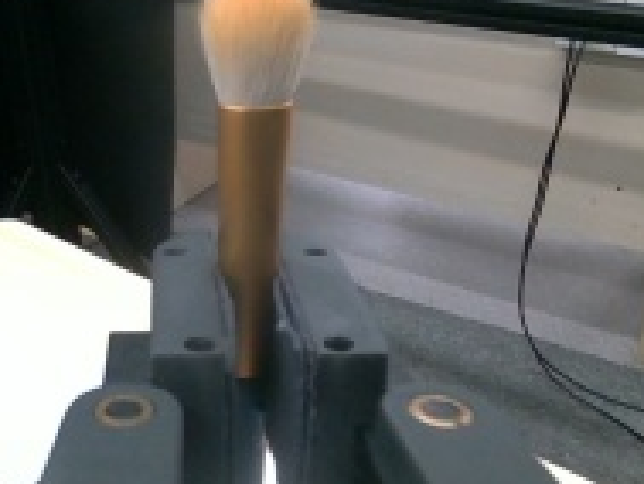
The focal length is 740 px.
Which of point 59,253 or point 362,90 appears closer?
point 59,253

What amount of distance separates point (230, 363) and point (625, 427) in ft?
4.718

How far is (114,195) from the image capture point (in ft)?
4.774

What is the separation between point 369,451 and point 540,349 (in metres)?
1.537

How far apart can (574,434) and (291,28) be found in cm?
139.1

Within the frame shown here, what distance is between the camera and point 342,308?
0.292 feet

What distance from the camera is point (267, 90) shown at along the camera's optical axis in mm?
87

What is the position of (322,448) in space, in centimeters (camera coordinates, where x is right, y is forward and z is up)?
(0.0, 8.2, -2.3)

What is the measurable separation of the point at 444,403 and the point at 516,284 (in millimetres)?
1680

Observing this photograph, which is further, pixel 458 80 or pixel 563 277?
pixel 563 277

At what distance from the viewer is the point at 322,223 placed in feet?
6.326

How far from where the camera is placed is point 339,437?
82 millimetres

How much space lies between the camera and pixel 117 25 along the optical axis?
49.78 inches

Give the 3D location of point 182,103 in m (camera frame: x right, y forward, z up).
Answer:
(-0.332, 1.726, 0.328)

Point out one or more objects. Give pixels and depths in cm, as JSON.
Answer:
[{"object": "brush", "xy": [250, 206], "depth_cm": 9.3}]

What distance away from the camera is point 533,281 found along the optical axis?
1.710 metres

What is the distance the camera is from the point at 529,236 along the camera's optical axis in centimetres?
137.2

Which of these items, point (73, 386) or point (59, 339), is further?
point (59, 339)
